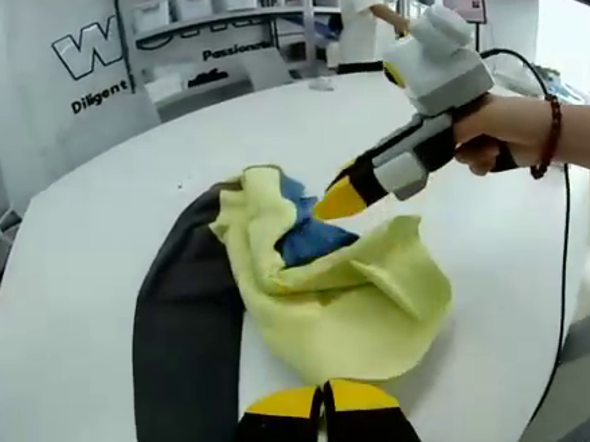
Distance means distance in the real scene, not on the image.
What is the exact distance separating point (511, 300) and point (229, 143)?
2.037 ft

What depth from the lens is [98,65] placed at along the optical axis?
174.4cm

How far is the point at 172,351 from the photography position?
0.236 meters

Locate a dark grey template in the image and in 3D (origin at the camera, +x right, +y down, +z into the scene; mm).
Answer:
(188, 323), at (-108, 100, 259)

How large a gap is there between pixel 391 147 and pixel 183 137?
68.1 cm

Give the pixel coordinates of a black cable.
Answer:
(567,202)

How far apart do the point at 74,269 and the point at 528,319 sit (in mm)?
622

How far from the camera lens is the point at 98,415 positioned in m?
0.179

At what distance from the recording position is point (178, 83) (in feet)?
5.979

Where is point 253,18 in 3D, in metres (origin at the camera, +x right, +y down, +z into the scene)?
(-0.455, -2.139, 2.412)

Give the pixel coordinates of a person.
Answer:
[363,0]

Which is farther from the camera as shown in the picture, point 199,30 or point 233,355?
point 199,30

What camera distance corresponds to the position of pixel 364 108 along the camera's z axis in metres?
0.783

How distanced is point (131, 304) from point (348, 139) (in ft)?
1.660

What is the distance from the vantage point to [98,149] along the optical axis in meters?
0.924

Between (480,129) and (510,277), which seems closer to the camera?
(480,129)

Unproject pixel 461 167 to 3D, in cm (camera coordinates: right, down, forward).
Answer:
(30.8, -10.9, 46.4)

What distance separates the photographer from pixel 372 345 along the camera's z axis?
7.60 inches

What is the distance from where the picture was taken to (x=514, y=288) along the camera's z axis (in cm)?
24.4

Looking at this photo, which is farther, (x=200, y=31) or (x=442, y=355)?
(x=200, y=31)

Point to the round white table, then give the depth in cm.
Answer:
(74, 282), 33.1 cm
